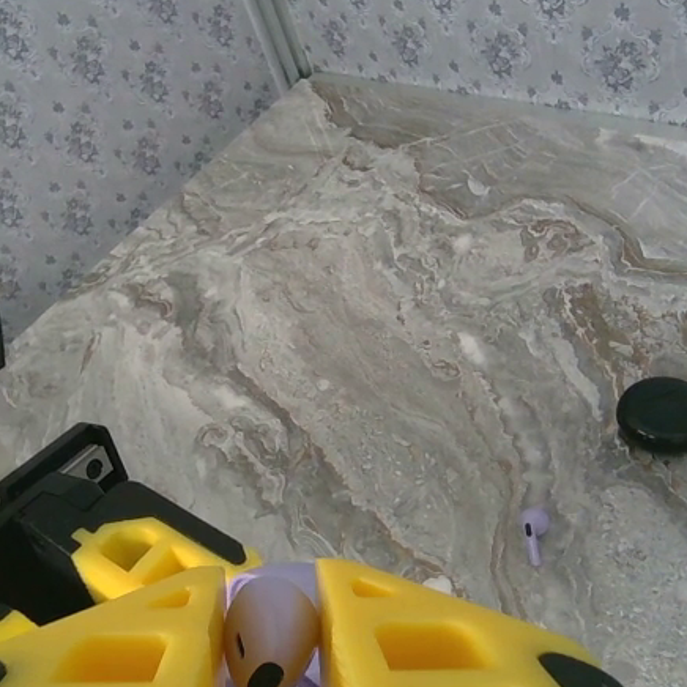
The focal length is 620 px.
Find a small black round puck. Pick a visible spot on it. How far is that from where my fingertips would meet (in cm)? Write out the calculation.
Where the fingertips would meet: at (271, 590), depth ≈ 9.4 cm
Small black round puck: at (664, 413), depth ≈ 35.2 cm
Forward = object depth - fingertip depth = 35.2 - 9.4 = 25.8 cm
Right of the fingertips ≈ 23.0 cm
Down from the fingertips ≈ -0.3 cm
Total distance = √(forward² + right² + down²) = √(25.8² + 23.0² + (-0.3)²) = 34.6 cm
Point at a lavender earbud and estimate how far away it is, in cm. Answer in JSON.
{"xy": [270, 634], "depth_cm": 8.3}
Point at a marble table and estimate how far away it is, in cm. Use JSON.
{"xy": [388, 295], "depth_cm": 51.4}
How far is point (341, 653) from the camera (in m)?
0.07
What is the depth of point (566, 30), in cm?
49.5
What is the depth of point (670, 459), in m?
0.35
